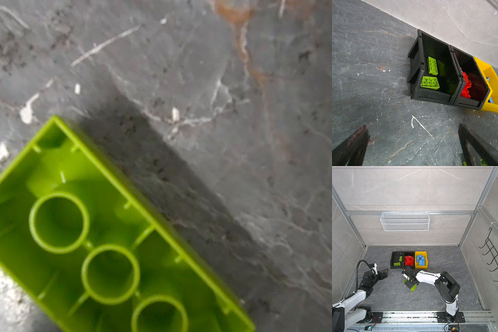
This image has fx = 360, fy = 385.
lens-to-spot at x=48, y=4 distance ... 10 centimeters.
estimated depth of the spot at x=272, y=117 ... 10 centimeters.
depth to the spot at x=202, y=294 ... 9 centimeters.
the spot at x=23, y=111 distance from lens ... 10 centimeters.
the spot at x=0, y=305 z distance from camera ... 10 centimeters.
